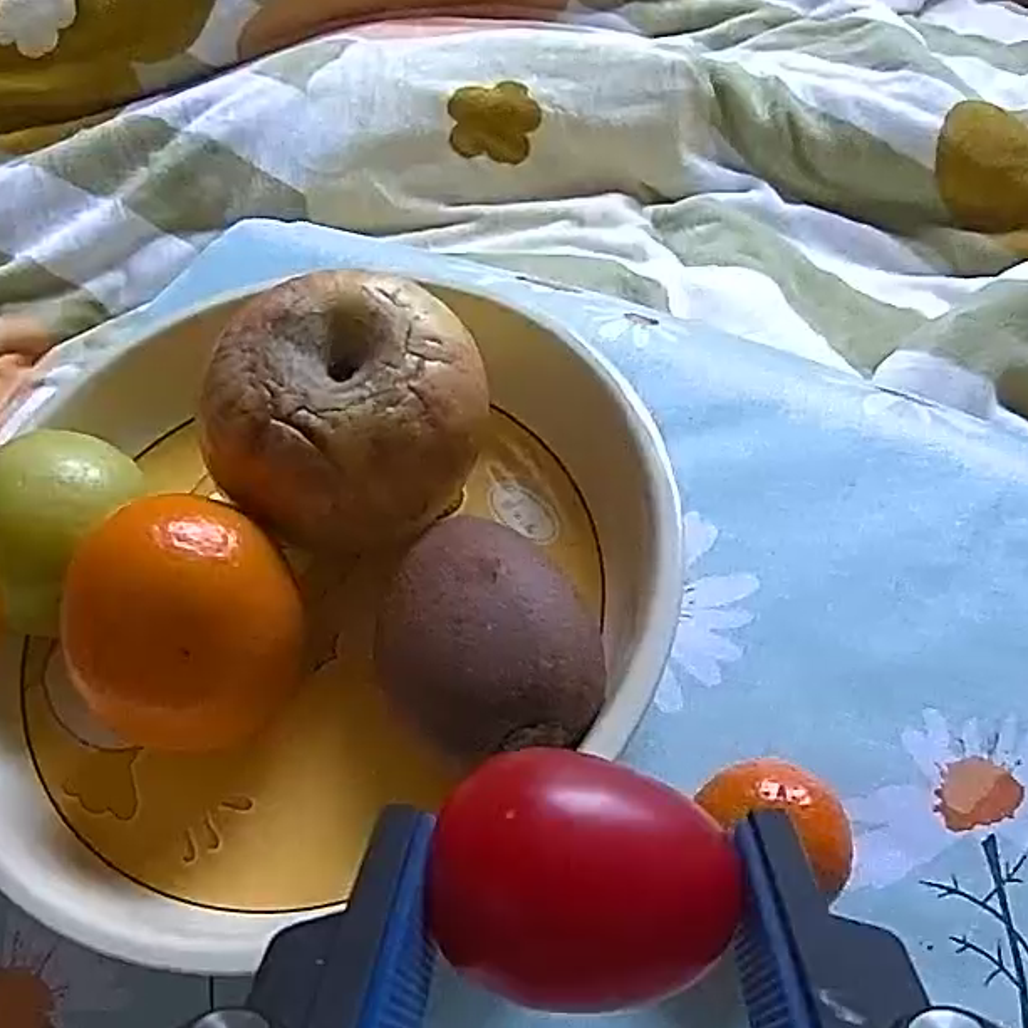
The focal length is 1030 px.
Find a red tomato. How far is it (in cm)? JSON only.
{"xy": [577, 886], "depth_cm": 10.6}
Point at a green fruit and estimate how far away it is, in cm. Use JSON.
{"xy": [47, 485], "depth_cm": 23.2}
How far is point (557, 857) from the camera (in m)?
0.107
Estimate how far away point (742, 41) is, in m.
0.708
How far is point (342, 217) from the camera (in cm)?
65.2
